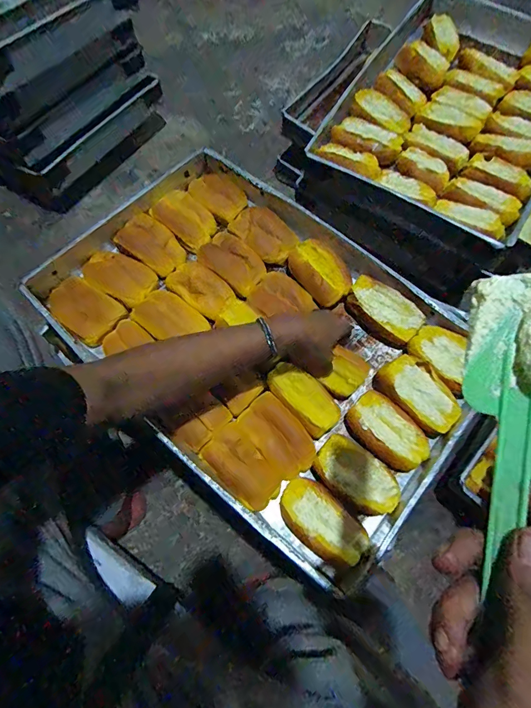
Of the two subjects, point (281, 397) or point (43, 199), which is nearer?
point (281, 397)

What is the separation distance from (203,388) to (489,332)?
351 mm

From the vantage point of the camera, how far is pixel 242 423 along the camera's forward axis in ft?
1.729

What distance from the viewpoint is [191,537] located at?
67.5cm

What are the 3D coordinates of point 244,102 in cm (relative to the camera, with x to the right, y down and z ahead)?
(-6.3, -73.9, 109.5)

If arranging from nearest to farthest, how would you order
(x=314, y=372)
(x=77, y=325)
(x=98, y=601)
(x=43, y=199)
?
(x=98, y=601), (x=314, y=372), (x=77, y=325), (x=43, y=199)

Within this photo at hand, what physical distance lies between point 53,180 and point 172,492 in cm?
79.6

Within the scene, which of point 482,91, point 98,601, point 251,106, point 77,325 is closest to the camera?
point 98,601

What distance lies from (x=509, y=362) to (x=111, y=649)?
0.437 metres

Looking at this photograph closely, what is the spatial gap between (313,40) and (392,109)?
68.3 cm

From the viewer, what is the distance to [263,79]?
1108mm

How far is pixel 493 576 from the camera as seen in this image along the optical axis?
0.171 m

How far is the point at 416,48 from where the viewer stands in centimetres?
81.5

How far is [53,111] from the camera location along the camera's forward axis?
0.811 m

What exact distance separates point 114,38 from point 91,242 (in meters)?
0.557

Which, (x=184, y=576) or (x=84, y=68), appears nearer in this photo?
(x=184, y=576)

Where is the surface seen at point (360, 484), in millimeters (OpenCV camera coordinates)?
(123, 169, 484)

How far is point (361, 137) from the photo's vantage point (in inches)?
28.65

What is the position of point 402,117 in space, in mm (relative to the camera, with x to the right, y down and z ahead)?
(280, -484, 765)

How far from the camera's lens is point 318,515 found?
473 millimetres

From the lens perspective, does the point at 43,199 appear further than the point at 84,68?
Yes

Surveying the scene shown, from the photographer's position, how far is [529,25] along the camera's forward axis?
0.867m

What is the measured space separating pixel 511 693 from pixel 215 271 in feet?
1.906
